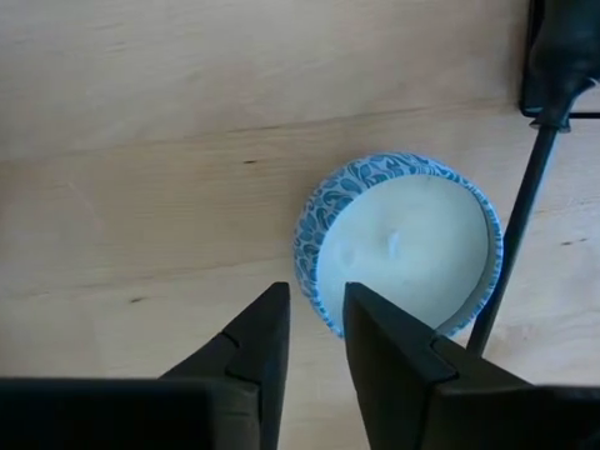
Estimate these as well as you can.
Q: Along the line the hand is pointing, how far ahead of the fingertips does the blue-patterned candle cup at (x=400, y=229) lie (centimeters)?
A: The blue-patterned candle cup at (x=400, y=229) is 1.8 cm ahead.
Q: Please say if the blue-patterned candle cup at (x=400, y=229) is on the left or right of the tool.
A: Right for the blue-patterned candle cup at (x=400, y=229).
